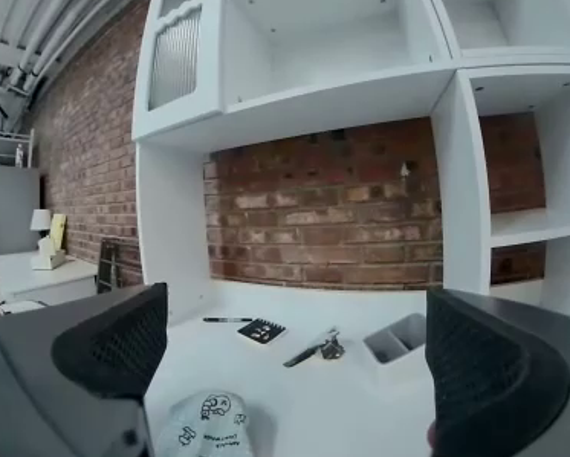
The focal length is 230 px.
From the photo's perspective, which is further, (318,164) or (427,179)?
(318,164)

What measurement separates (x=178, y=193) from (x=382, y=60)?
680 millimetres

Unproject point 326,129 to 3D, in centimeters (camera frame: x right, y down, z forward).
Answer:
(10.4, -24.9, 54.0)

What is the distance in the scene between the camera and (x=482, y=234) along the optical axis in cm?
26.3

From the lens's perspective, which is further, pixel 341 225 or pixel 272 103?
pixel 341 225

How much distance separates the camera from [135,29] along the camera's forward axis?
933 mm

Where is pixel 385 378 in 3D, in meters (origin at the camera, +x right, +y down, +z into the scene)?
(0.161, 0.254, 0.345)

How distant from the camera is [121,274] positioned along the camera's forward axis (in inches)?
44.92

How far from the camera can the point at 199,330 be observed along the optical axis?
597 mm

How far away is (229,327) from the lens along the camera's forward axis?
61.0 cm

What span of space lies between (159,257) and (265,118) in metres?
0.457

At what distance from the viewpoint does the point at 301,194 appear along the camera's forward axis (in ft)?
2.241

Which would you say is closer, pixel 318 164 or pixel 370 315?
pixel 370 315

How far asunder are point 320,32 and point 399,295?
2.434 ft

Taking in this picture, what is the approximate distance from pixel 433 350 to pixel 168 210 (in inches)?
26.32

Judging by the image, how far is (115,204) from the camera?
3.598 ft

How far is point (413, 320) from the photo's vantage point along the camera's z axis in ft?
1.365

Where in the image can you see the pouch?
(207, 444)
